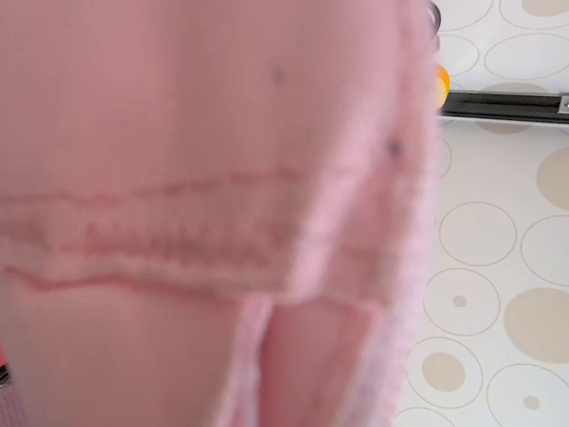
Question: So how far away from us is the spot at x=546, y=347 in this picture? Tell me briefly.
Answer: Maybe 29.6 inches.

Question: Give the depth of the spot at x=513, y=269 relative to the camera. Tell me briefly.
Answer: It's 31.2 inches away.

Question: How far into the scene is the spot at x=567, y=324, counting from the camera? Tell me briefly.
Answer: Close to 29.7 inches.

Question: Relative to the camera, is the spot at x=484, y=399 nearer than the spot at x=461, y=153?
Answer: yes

Question: Between the spot at x=567, y=324 and the spot at x=484, y=399, how far is it? Tell me briefly.
Answer: Around 6.3 inches.

Question: Tell me if the spot at x=491, y=106 is beyond 26 inches from the camera.
Answer: yes

